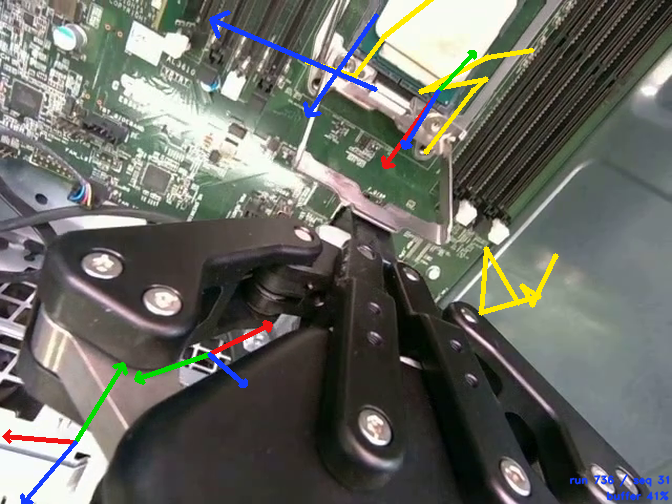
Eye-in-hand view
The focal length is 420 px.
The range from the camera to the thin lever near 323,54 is seventeen centimetres.
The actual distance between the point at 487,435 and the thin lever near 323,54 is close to fifteen centimetres.
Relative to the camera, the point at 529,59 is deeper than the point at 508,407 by seven centimetres.
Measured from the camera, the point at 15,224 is eighteen centimetres away.
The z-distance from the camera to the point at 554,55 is seventeen centimetres.
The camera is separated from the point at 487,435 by seven centimetres.
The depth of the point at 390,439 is six centimetres.
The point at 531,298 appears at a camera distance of eighteen centimetres.
